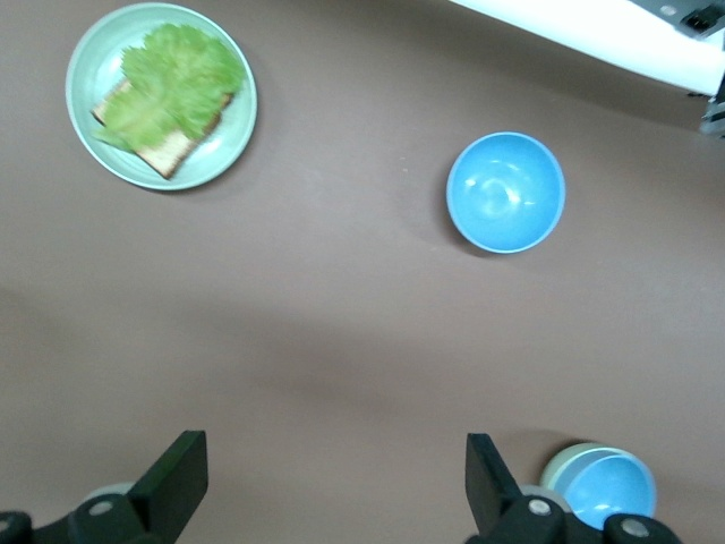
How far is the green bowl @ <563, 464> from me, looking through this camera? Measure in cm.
Roughly 54.2 centimetres.
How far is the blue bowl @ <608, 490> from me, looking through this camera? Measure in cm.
Roughly 57.1 centimetres.
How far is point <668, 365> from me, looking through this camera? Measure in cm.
Roughly 58.1 centimetres.
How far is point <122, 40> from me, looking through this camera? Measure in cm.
Roughly 48.8 centimetres.
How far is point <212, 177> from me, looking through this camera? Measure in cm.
Roughly 49.4 centimetres.
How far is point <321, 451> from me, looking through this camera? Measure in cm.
Roughly 54.8 centimetres.
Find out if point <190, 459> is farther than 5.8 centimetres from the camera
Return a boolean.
True
